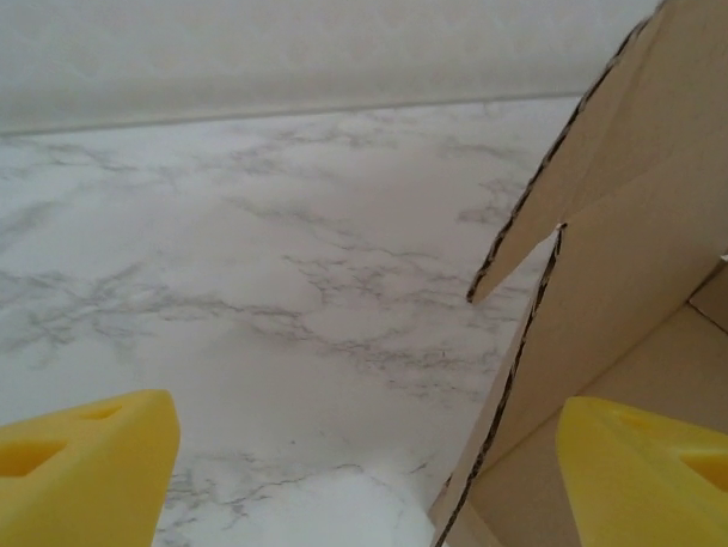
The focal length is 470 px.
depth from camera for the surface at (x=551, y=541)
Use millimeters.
about 258 millimeters
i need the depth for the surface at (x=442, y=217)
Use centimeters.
about 40.8 centimeters
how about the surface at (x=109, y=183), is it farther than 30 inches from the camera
no
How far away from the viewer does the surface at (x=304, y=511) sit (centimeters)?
about 25.6 centimeters
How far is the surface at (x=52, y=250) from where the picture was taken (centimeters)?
about 34.6 centimeters
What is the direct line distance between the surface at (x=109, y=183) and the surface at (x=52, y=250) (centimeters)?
about 7.8 centimeters
